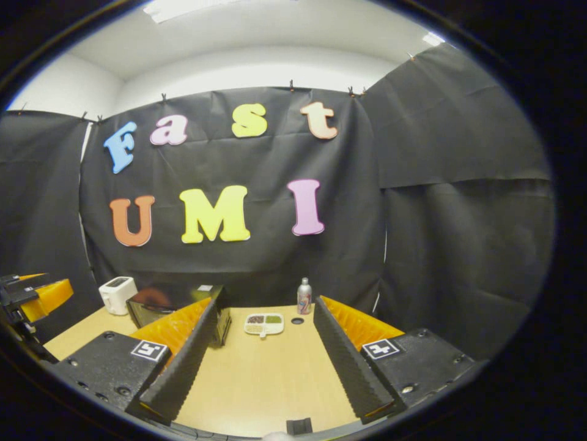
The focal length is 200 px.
Measured from the camera, the divided dish at (264, 323) is 68 cm away.
Of the oven at (156, 306) and pixel (241, 372), the one nearer the lens is pixel (241, 372).
From where the picture was taken, pixel (386, 256) is about 94 cm away.
The oven at (156, 306) lies at a distance from the divided dish at (264, 323) of about 42 cm.
